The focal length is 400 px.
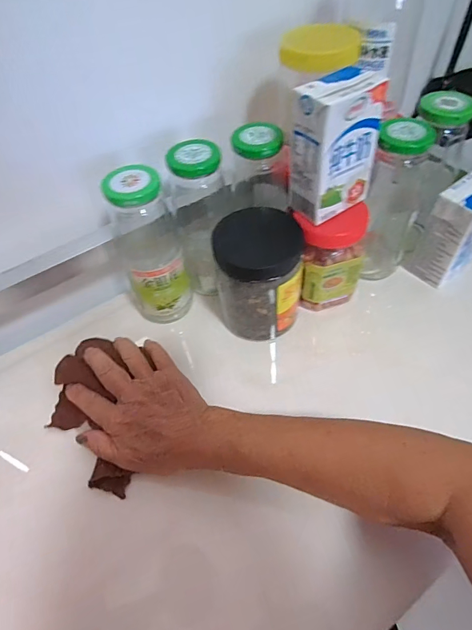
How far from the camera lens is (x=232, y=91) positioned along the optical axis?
422mm

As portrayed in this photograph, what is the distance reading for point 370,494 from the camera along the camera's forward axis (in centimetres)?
25.7

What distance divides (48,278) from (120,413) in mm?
198

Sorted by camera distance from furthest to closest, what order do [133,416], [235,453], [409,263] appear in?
1. [409,263]
2. [133,416]
3. [235,453]

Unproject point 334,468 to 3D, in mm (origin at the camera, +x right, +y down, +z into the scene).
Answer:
(66, 102, 266)

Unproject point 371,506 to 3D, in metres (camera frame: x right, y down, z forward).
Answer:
(0.088, 0.125, 0.260)

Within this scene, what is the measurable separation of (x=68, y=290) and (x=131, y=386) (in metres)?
0.169

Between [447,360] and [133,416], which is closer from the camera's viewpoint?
[133,416]

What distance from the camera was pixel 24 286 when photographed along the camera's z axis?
0.439 m

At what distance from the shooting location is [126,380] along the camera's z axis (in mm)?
366

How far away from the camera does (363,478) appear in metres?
0.257

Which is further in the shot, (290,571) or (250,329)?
(250,329)

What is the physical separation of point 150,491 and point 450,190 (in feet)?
1.283

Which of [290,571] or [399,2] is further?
[399,2]

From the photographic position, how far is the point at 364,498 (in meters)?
0.260

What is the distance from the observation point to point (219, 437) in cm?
30.3

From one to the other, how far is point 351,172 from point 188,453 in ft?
0.896

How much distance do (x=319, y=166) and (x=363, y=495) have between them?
24.7cm

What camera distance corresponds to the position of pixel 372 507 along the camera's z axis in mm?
259

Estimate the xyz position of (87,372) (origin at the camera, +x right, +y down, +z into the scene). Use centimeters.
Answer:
(-14.3, 5.5, 38.4)

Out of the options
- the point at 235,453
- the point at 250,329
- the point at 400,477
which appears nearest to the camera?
the point at 400,477

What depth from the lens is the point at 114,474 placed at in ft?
1.118

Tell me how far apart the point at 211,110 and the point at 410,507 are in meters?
0.401
